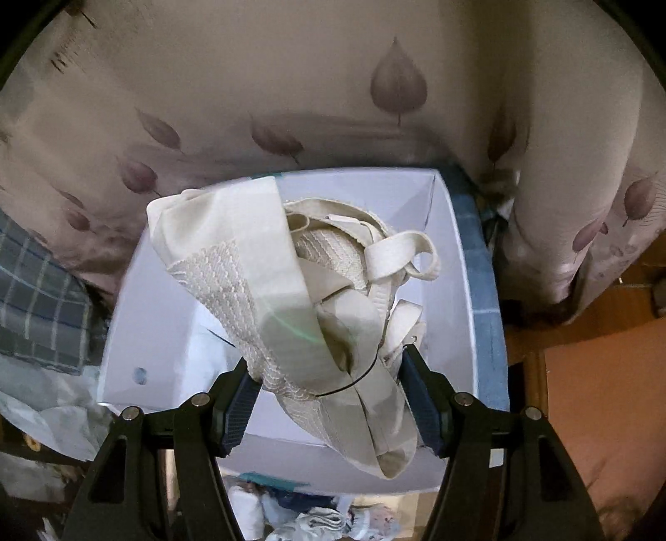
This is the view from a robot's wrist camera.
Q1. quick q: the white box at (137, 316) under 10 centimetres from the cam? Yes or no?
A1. no

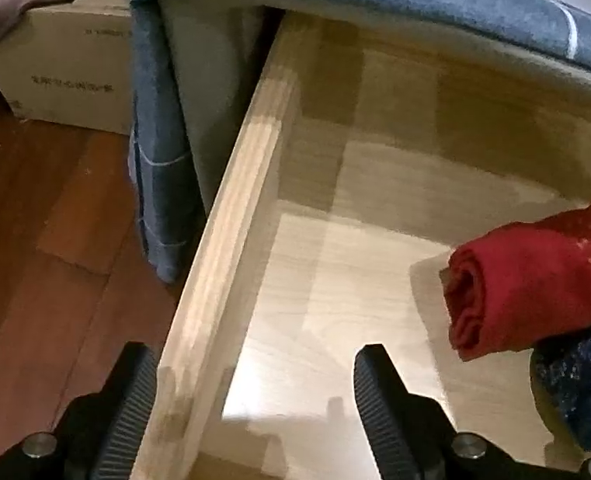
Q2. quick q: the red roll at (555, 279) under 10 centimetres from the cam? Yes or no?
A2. no

